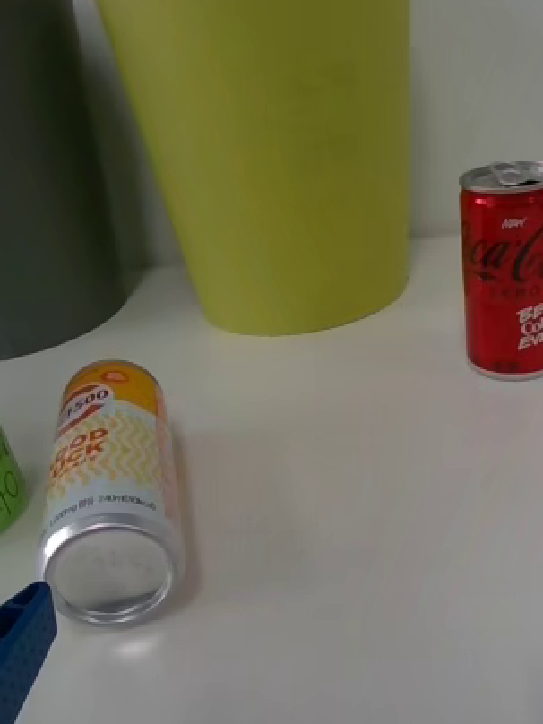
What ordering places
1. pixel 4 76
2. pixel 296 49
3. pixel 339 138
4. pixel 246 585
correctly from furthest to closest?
pixel 4 76 → pixel 339 138 → pixel 296 49 → pixel 246 585

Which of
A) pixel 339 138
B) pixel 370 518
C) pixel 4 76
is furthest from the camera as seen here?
pixel 4 76

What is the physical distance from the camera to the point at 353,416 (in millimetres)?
370

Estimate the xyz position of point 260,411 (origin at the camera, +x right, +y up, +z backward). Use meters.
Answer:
(-0.006, -0.028, -0.391)

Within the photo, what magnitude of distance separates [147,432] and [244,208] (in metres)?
0.183

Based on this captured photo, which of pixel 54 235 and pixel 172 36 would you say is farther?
pixel 54 235

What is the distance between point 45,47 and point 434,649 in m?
0.429

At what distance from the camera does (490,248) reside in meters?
0.341

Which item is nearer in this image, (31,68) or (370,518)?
(370,518)

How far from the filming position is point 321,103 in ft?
1.327

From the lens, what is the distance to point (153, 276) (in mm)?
629

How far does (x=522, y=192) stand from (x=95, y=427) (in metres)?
0.219

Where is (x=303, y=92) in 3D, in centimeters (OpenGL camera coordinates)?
(1.8, 15.1, -39.8)

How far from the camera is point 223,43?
0.383 m

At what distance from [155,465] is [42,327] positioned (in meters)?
0.270

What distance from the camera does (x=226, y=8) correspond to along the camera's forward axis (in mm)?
373

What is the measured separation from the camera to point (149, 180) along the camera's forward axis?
1.983 feet

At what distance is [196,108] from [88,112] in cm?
15.4

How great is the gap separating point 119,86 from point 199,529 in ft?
1.304

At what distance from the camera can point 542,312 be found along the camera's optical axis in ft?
1.150

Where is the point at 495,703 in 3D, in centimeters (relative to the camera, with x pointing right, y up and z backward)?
(6.9, -10.5, -20.7)

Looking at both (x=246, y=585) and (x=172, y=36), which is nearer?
(x=246, y=585)

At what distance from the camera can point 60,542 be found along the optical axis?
246mm
